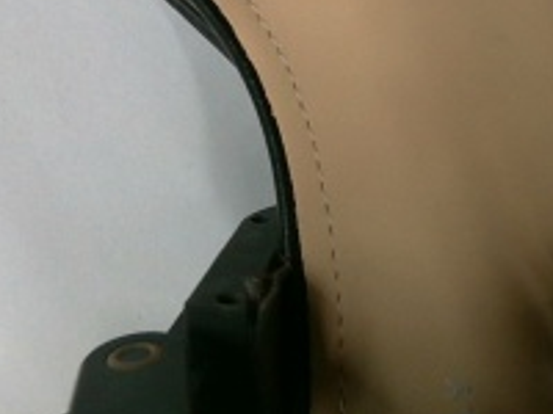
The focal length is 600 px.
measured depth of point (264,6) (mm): 74
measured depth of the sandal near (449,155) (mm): 73
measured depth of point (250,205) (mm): 118
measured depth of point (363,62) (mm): 74
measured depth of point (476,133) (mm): 73
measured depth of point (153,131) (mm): 115
